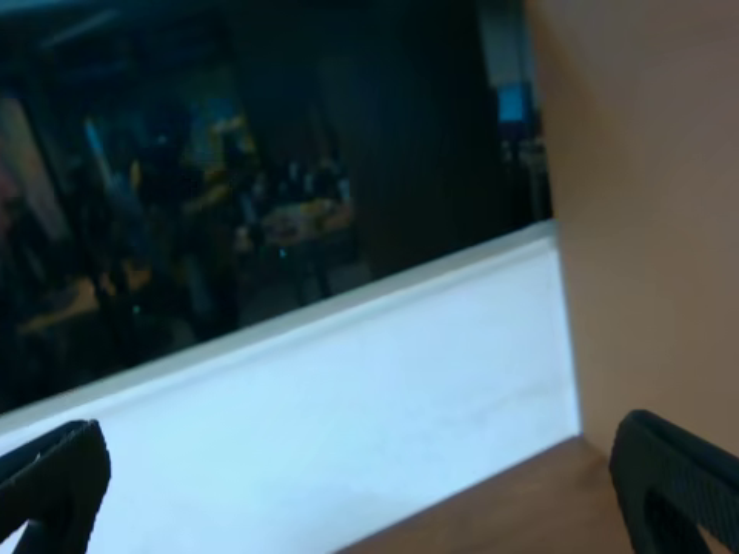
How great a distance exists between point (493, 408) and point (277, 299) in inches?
15.70

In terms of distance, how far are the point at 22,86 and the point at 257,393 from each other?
1.512 ft

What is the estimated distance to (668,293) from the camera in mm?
621

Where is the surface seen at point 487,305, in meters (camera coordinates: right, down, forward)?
(0.178, 0.043, 0.768)

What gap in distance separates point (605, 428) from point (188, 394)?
2.157 feet

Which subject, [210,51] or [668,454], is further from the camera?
[210,51]

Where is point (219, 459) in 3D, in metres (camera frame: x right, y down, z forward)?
(-0.204, 0.248, 0.668)

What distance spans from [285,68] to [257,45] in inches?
1.69

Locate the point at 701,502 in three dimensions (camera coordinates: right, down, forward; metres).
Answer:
(0.048, 0.033, 0.074)

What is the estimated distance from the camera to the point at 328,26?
0.635 m

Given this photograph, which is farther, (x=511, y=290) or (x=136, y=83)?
(x=511, y=290)

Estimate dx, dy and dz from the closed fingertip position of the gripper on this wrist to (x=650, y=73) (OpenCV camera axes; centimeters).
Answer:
(30.0, -24.9, 44.0)

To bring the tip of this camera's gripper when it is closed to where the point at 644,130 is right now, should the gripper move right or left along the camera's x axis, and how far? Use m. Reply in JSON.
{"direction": "right", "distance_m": 0.312}

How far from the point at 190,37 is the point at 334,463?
0.608m

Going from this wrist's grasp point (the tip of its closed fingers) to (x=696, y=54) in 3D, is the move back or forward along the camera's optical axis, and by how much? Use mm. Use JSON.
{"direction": "forward", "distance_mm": 390}

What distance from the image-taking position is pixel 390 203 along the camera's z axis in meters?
0.719

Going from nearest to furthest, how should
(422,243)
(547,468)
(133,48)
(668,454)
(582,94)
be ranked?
(668,454) < (133,48) < (582,94) < (422,243) < (547,468)

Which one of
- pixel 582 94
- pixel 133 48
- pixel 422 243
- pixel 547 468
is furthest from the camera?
pixel 547 468

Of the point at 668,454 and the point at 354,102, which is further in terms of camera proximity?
the point at 354,102

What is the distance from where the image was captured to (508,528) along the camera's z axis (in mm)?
746

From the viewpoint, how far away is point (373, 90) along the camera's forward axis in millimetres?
674

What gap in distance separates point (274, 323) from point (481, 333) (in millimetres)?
318

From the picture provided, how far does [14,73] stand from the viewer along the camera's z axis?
53.6cm

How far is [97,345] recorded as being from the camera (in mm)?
626

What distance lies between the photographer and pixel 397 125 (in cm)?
69.7

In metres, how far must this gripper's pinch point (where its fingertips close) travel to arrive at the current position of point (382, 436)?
0.695

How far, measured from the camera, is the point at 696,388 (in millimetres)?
633
